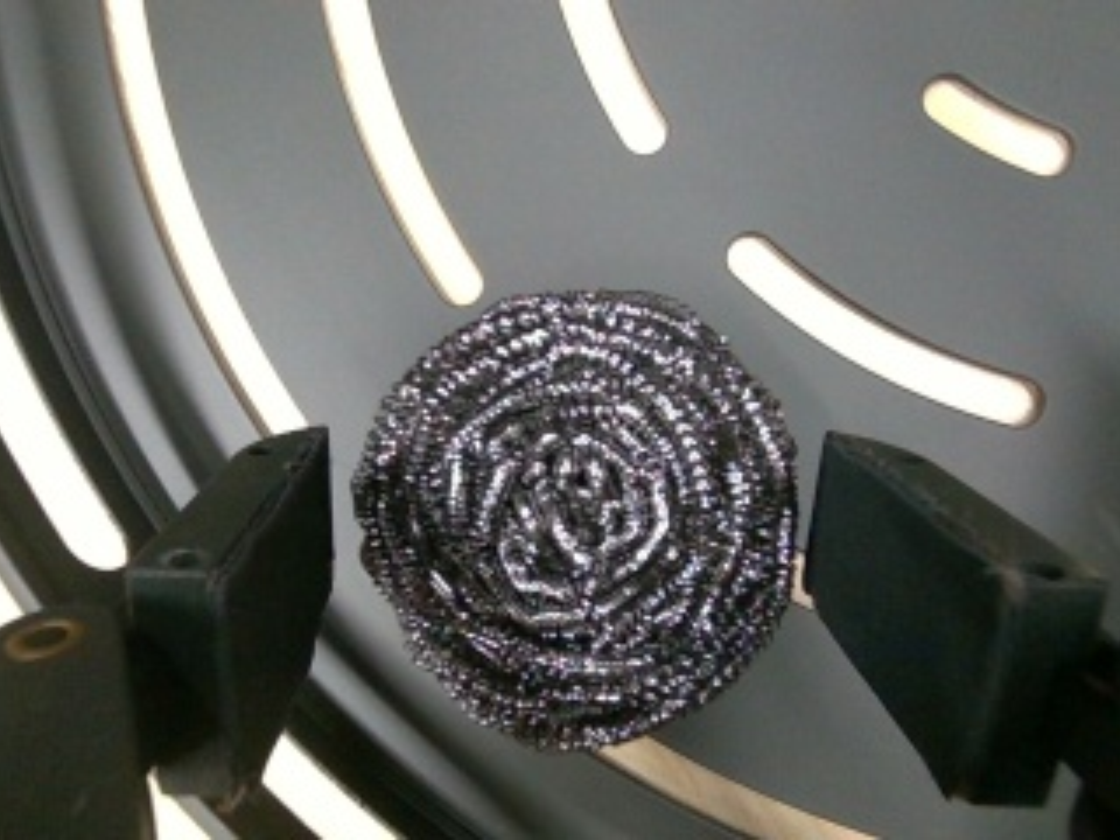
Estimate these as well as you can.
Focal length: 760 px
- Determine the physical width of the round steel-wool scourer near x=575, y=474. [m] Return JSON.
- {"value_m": 0.046}
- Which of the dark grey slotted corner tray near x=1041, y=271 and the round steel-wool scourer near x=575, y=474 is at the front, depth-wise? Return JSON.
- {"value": "round steel-wool scourer"}
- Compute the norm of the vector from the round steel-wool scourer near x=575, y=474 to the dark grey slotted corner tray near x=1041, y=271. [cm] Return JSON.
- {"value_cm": 10.1}
